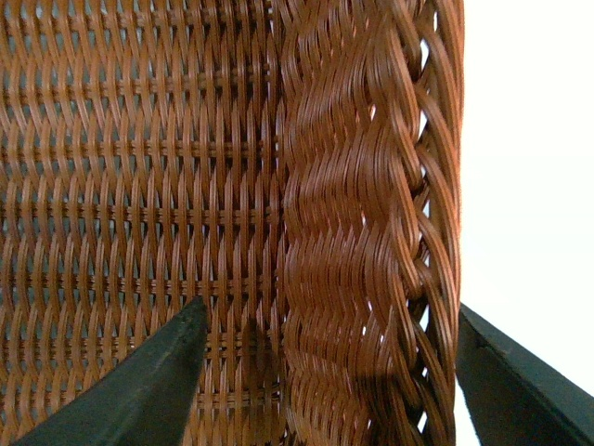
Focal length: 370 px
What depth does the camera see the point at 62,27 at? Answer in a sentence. The picture puts the point at 62,27 at a depth of 0.131 meters.
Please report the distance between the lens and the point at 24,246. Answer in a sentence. The point at 24,246 sits 0.131 meters from the camera.
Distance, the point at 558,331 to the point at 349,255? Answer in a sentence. The real-world distance between the point at 558,331 and the point at 349,255 is approximately 0.113 meters.
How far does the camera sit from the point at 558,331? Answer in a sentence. From where the picture was taken, the point at 558,331 is about 0.145 meters away.
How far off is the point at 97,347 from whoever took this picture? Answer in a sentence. The distance between the lens and the point at 97,347 is 0.132 meters.
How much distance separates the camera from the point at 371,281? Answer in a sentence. Relative to the camera, the point at 371,281 sits at a depth of 0.079 meters.
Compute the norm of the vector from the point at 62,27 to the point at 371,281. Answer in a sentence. The Euclidean distance from the point at 62,27 to the point at 371,281 measures 0.140 meters.
